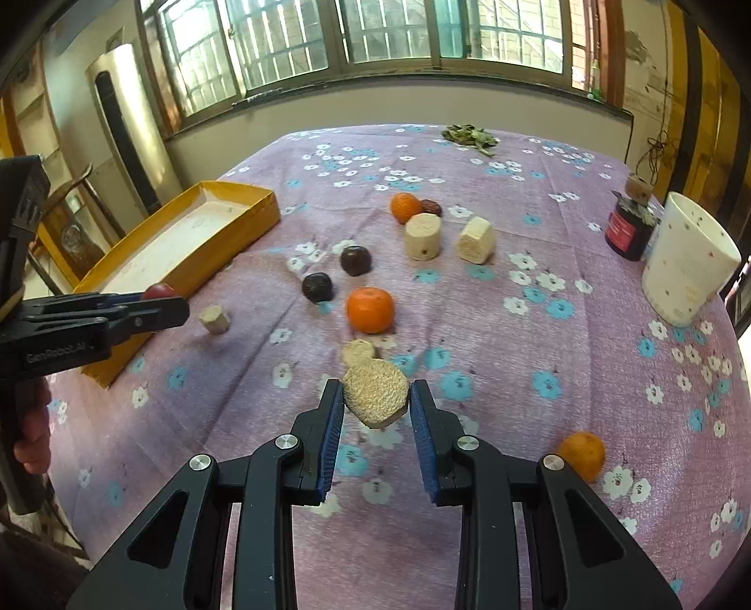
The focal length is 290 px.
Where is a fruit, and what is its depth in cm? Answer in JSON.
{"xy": [369, 306], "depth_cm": 20.0}
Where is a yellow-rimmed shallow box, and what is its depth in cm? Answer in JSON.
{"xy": [196, 233], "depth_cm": 36.3}
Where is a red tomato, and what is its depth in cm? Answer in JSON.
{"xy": [160, 291], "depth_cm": 14.5}
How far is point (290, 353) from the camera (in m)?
0.209
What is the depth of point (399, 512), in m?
0.131
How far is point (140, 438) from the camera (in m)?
0.169
